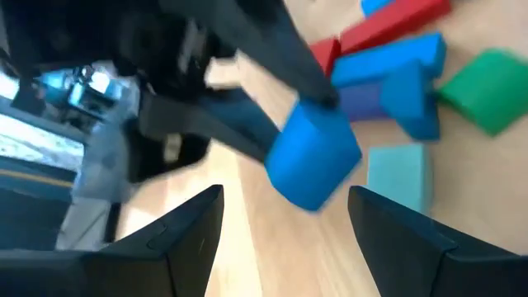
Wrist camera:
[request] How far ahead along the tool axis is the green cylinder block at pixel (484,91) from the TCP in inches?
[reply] 1.4 inches
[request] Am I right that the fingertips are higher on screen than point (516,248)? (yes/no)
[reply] yes
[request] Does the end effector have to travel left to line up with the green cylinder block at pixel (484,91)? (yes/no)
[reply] no
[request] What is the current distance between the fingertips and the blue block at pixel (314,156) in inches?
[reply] 0.9 inches
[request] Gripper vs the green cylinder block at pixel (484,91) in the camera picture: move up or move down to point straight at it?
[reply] up
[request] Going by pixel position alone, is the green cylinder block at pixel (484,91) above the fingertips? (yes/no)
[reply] yes
